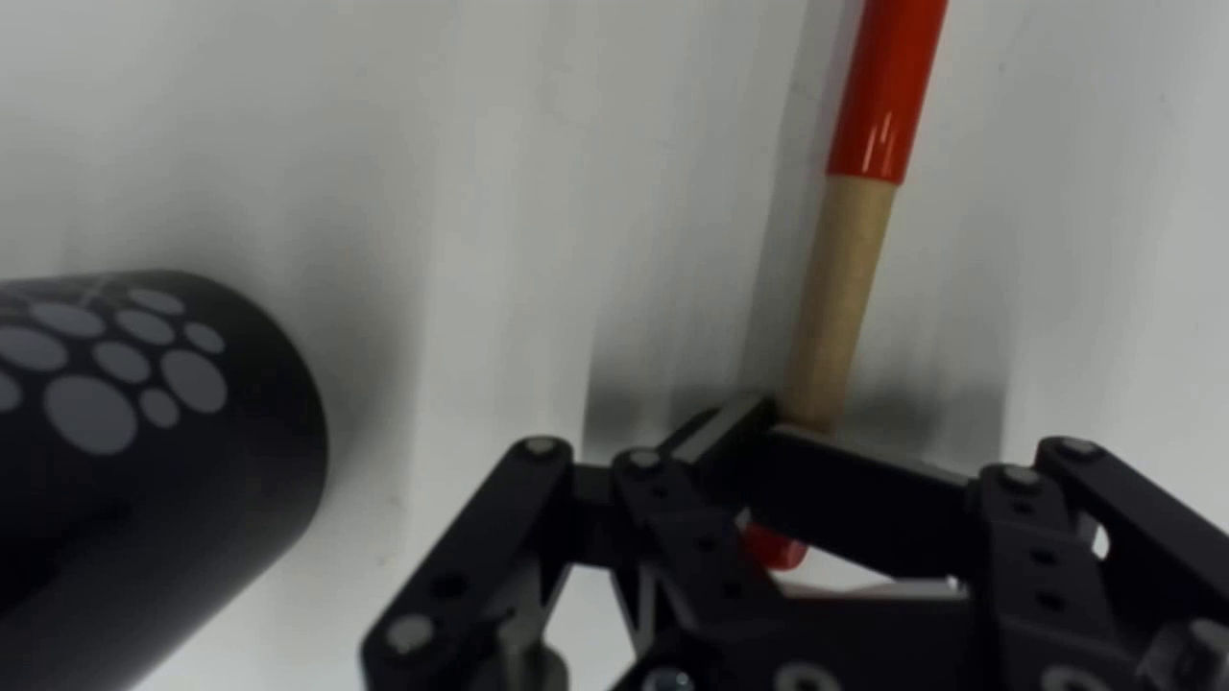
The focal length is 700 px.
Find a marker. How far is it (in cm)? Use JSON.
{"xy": [844, 298], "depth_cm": 14.2}
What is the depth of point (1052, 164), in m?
0.148
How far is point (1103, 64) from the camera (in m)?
0.144
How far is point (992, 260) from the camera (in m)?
0.152
